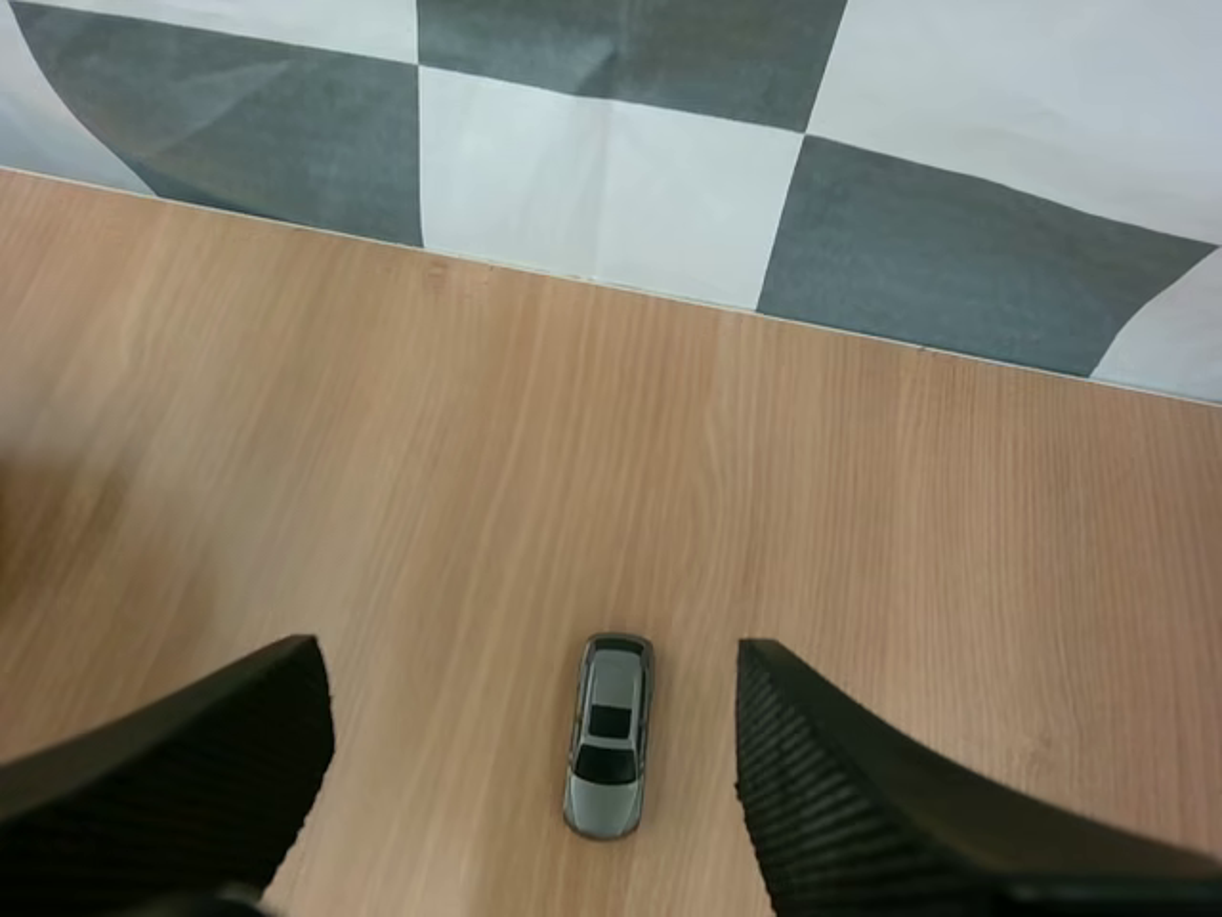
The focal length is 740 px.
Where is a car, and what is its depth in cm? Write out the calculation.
Pixel: (611, 761)
Edges: (600, 839), (618, 636)
Size in pixels = sqrt((618 - 600)^2 + (839 - 636)^2) = 204 px
Physical size ≈ 6.6 cm
Distance = focal length * physical size / size in pixels = 740 * 6.6 / 204 = 23.9 cm
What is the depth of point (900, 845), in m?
0.063
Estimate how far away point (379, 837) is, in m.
0.248
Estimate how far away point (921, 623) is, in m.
0.288
